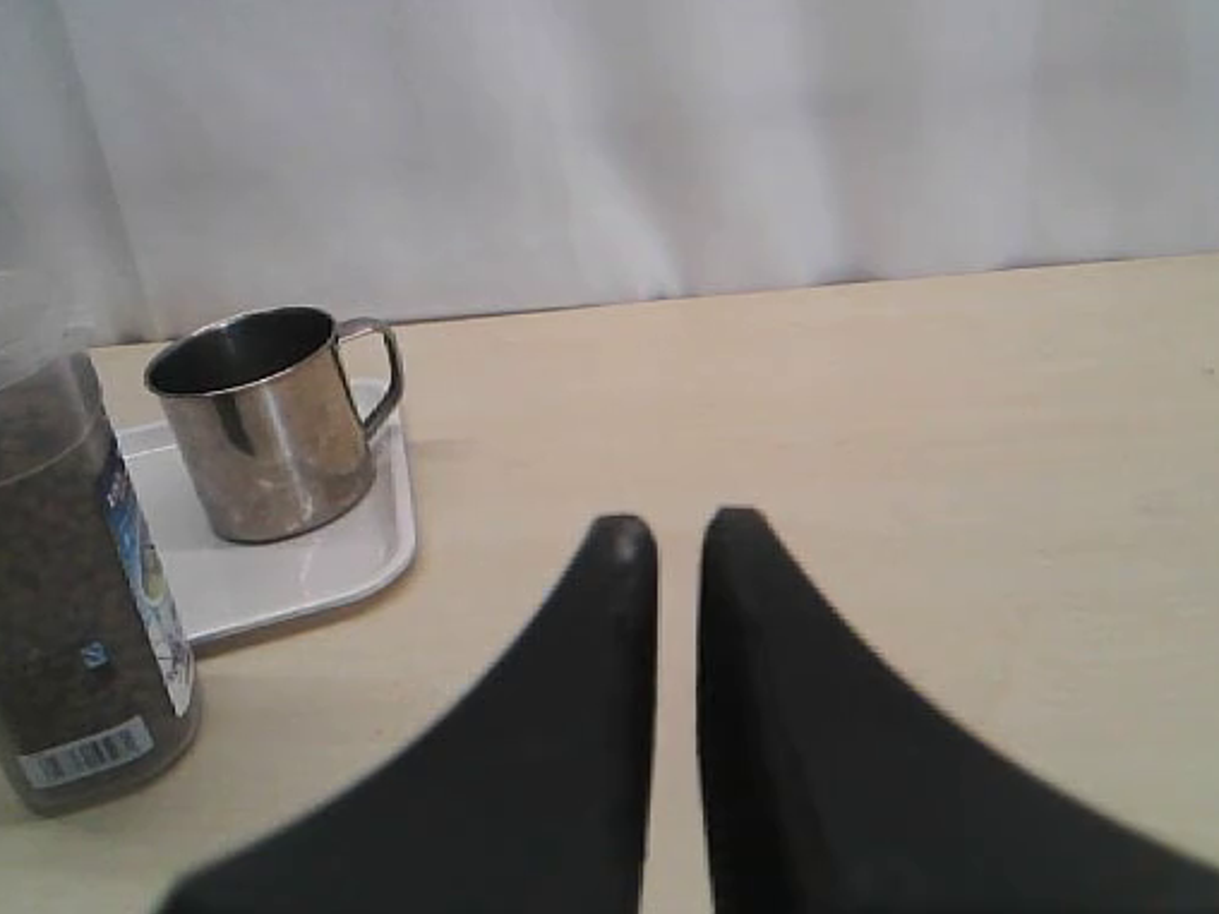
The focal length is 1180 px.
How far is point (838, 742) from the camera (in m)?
0.074
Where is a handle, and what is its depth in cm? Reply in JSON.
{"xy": [368, 423], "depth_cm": 60.6}
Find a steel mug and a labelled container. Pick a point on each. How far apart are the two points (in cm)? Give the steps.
Steel mug: pixel (272, 435), depth: about 53.5 cm
Labelled container: pixel (5, 519), depth: about 36.9 cm
Difference in the image plane: about 3.3 cm
Depth difference = 53.5 - 36.9 = 16.6 cm
Total distance = sqrt(difference in the image plane^2 + depth difference^2) = sqrt(3.3^2 + 16.6^2) = 16.9 cm
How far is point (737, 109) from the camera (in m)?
0.723
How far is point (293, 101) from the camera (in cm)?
73.4
